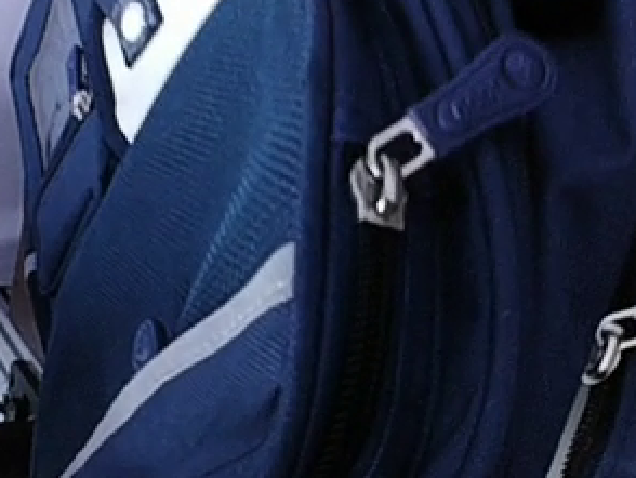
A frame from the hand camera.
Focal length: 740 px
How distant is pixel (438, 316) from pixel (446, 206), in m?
0.020 m.
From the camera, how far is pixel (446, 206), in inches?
5.2 in.
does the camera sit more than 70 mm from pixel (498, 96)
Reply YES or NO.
YES.
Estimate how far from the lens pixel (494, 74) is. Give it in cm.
12.1 cm.
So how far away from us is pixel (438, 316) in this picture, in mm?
132 mm.
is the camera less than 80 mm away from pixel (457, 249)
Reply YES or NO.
NO.
